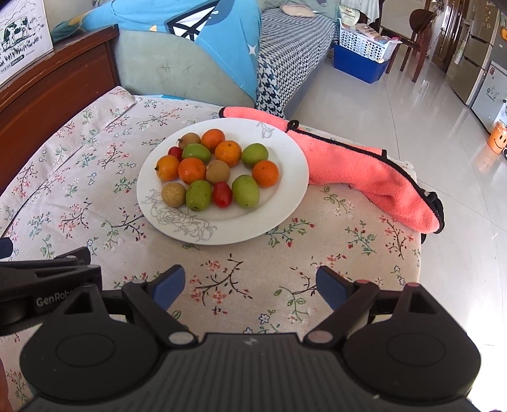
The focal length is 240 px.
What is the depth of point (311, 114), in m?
1.01
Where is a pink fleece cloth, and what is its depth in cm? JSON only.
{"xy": [367, 169], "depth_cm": 25.5}
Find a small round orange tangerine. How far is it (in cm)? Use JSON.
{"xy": [168, 165], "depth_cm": 26.1}
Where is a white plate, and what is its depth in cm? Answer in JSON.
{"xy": [215, 225], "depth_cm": 23.7}
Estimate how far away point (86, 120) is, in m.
0.34
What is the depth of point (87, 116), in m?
0.35
